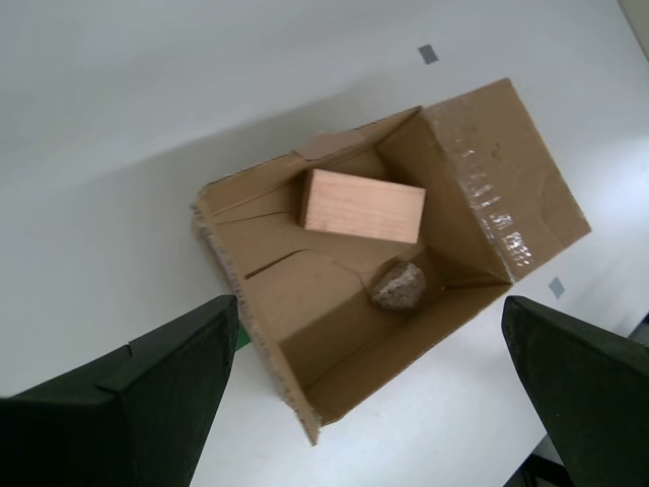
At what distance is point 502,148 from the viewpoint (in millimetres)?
359

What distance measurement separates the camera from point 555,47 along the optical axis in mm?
646

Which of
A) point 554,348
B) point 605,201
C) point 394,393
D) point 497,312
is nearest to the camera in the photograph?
point 554,348

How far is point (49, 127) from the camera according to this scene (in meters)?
0.353

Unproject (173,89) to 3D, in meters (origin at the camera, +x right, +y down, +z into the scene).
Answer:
(-0.159, -0.159, 0.399)

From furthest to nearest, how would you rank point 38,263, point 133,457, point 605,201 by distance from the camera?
point 605,201, point 38,263, point 133,457

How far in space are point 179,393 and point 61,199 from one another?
352 millimetres

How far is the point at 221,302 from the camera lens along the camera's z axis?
3.90 inches

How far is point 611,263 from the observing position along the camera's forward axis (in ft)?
2.033

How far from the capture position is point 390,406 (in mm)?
438

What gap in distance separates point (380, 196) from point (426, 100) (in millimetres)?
196

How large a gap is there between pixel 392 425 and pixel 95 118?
1.416ft

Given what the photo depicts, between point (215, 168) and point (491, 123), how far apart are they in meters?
0.267

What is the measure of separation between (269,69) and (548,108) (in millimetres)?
442

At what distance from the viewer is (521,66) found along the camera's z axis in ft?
1.990

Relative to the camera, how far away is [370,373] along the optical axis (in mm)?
351

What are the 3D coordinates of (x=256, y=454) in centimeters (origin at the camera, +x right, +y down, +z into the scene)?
(-7.2, 19.7, 37.9)

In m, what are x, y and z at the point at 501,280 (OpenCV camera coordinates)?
(0.170, 0.033, 0.397)

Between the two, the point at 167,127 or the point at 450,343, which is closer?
the point at 167,127

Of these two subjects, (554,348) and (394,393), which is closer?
(554,348)

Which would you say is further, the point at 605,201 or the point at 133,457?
the point at 605,201

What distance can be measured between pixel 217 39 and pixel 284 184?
17.4cm

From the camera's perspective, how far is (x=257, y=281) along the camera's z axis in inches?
15.67
